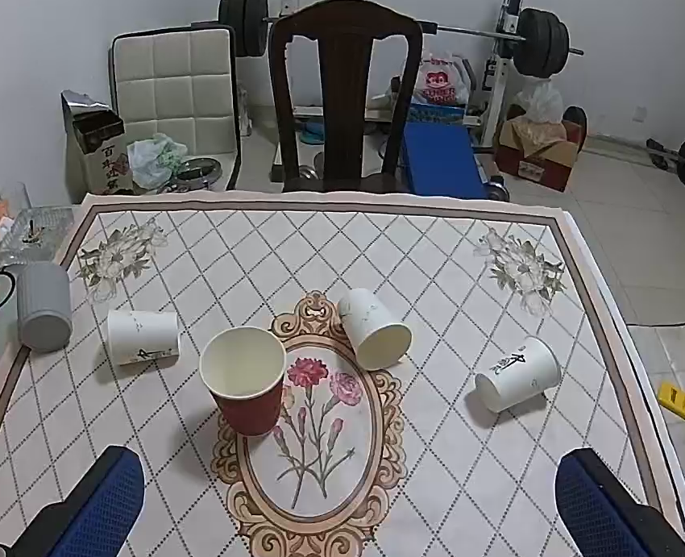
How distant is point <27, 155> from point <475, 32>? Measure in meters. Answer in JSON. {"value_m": 1.83}
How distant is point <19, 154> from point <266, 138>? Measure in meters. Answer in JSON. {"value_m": 1.63}
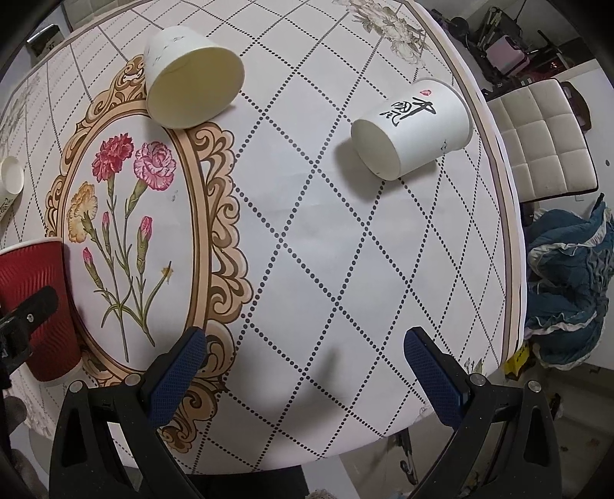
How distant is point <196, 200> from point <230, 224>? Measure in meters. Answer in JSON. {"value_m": 0.03}
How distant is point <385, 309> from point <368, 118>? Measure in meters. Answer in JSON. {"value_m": 0.15}
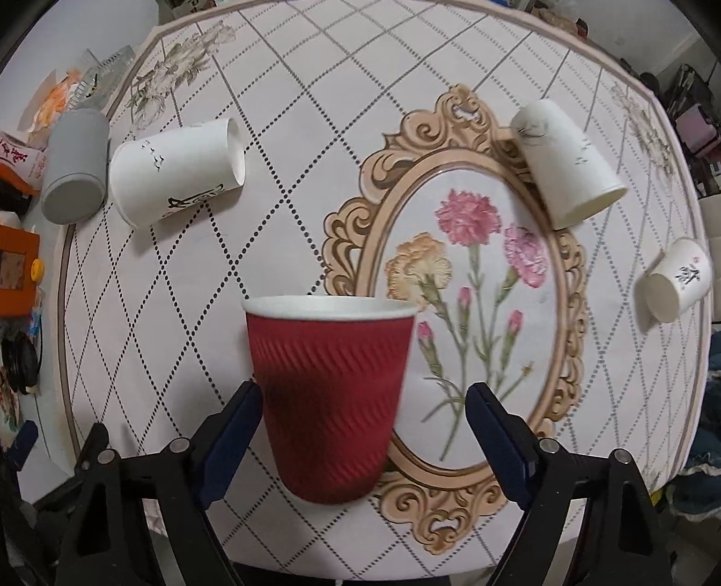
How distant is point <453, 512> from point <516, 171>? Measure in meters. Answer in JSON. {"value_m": 0.28}
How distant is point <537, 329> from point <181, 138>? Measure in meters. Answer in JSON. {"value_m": 0.28}
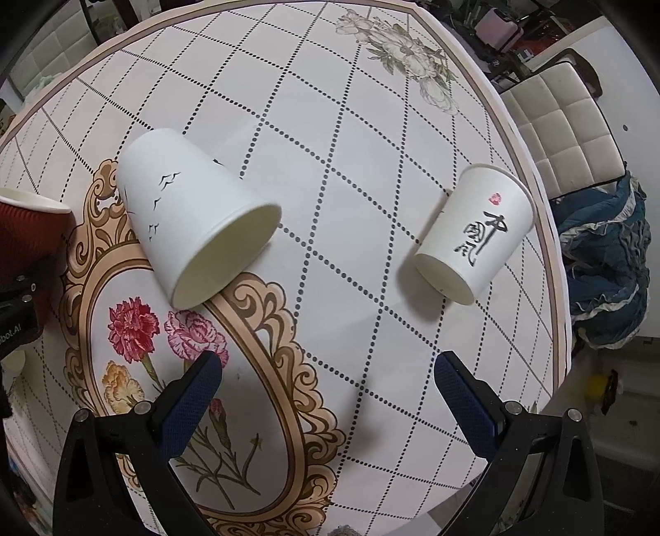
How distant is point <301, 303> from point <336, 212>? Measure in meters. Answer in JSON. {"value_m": 0.07}
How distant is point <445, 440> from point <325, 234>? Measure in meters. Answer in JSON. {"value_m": 0.22}
